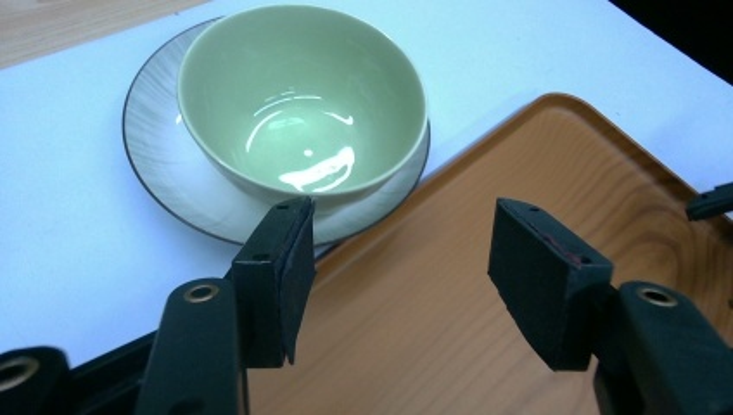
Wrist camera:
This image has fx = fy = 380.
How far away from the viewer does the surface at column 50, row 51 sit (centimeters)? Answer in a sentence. Relative to the camera, the surface at column 50, row 51 sits at a depth of 25.6 centimeters.
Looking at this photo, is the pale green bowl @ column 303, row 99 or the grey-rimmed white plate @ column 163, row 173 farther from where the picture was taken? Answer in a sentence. As for the pale green bowl @ column 303, row 99 and the grey-rimmed white plate @ column 163, row 173, the farther away is the pale green bowl.
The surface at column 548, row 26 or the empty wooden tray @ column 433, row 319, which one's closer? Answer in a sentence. Of the empty wooden tray @ column 433, row 319 and the surface at column 548, row 26, the one in front from the camera's view is the empty wooden tray @ column 433, row 319.
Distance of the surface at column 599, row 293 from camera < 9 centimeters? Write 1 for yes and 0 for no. 1
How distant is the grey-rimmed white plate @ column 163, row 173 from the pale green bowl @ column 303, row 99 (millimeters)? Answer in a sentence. As the crow flies, the pale green bowl @ column 303, row 99 to the grey-rimmed white plate @ column 163, row 173 is 102 millimeters.
